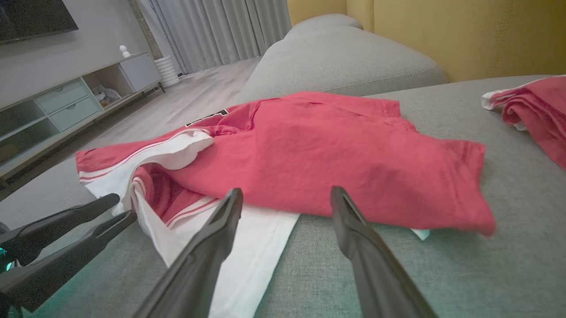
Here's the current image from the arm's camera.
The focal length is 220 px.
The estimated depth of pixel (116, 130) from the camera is 192cm.
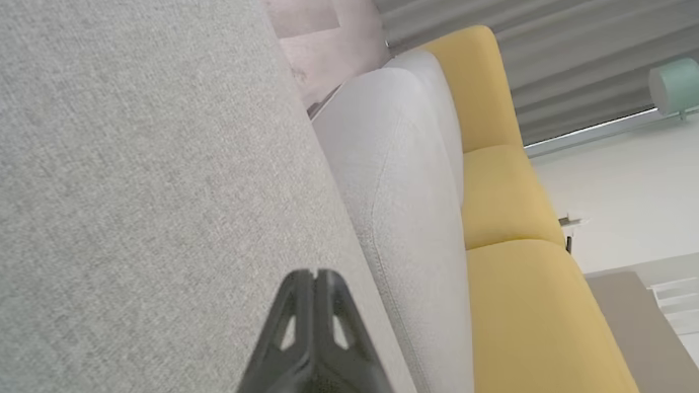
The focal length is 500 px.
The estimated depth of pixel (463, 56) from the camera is 281cm.
